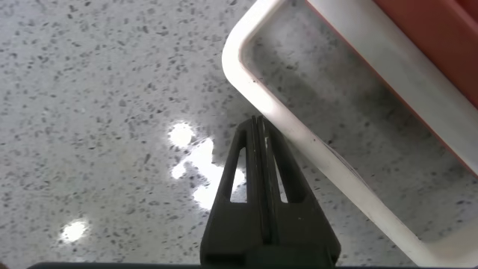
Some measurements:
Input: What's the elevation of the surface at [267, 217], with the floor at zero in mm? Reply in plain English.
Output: Measured up from the floor, the surface at [267, 217] is at 83 millimeters.
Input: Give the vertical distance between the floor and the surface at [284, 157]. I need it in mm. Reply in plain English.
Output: The surface at [284, 157] is 55 millimeters above the floor.
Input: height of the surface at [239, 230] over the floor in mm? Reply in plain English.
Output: The surface at [239, 230] is 90 millimeters above the floor.
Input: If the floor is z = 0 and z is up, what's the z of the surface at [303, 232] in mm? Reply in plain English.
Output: The surface at [303, 232] is 89 millimeters above the floor.
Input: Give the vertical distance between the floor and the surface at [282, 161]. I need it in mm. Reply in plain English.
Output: The surface at [282, 161] is 56 millimeters above the floor.
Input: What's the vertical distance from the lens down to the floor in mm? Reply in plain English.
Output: The lens's height over the floor is 149 millimeters.
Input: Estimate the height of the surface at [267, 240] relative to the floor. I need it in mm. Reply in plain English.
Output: The surface at [267, 240] is 90 millimeters above the floor.
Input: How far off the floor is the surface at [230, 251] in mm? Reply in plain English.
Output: Relative to the floor, the height of the surface at [230, 251] is 96 millimeters.
